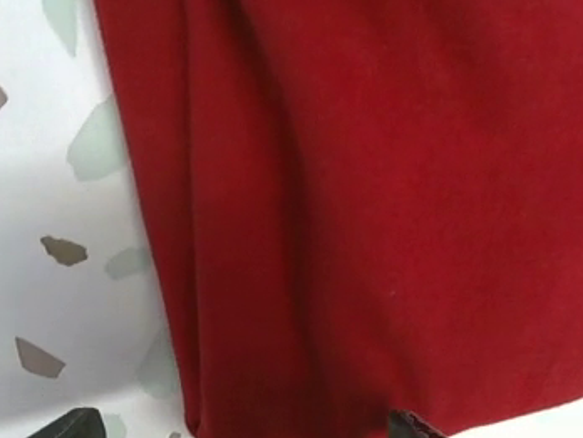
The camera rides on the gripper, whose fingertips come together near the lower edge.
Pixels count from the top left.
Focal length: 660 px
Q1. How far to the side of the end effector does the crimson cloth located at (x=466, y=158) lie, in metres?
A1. Approximately 0.051 m to the right.

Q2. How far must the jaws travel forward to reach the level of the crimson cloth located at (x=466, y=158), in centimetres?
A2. Around 4.4 cm to go.

